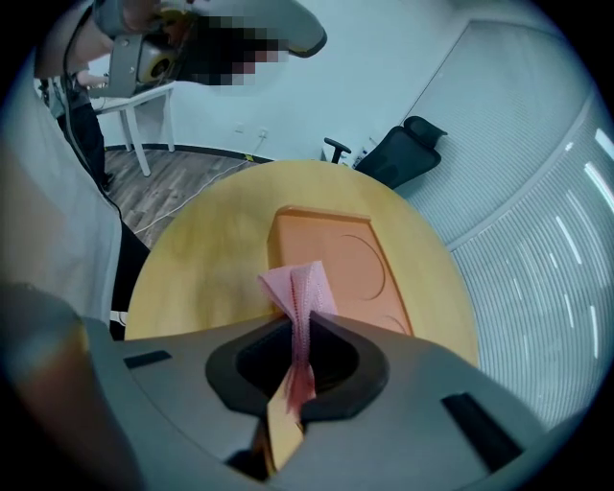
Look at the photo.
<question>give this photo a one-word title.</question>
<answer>gripping</answer>
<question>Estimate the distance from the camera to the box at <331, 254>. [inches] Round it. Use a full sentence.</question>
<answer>Relative to the camera, the box at <331, 254> sits at a depth of 6in.</answer>
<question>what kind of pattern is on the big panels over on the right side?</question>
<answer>thin horizontal stripes</answer>
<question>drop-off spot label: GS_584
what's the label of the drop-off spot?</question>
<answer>GS_584</answer>
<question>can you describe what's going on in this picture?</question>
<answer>a gripper is holding a pink cloth above a round wooden-looking table with an orange tray on it. a person in a light top is standing on the left, with part of another device up top. behind the table there's a black office chair, a white table and a wall with blinds-like stripes on the right.</answer>
